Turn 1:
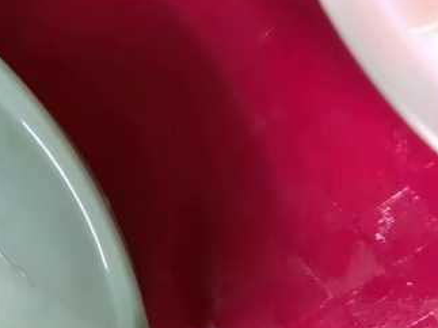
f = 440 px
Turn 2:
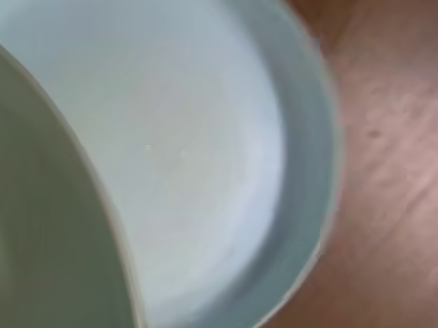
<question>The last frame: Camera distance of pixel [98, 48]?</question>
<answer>18.9 centimeters</answer>
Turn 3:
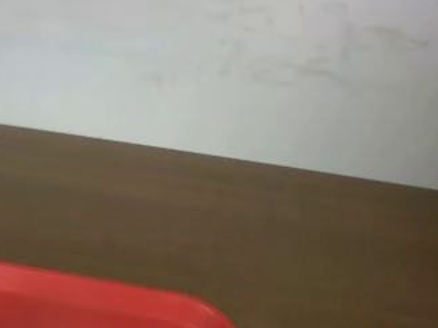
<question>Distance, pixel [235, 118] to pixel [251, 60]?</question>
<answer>7.9 centimeters</answer>
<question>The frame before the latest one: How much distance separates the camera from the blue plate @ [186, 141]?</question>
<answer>20.1 centimeters</answer>
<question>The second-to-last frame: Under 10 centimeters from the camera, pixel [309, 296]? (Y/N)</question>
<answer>N</answer>
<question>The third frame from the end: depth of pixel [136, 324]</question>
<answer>9.9 centimeters</answer>
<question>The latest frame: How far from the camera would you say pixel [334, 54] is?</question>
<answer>58.0 centimeters</answer>
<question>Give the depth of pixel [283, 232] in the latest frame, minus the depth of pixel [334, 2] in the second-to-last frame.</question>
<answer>26.6 centimeters</answer>
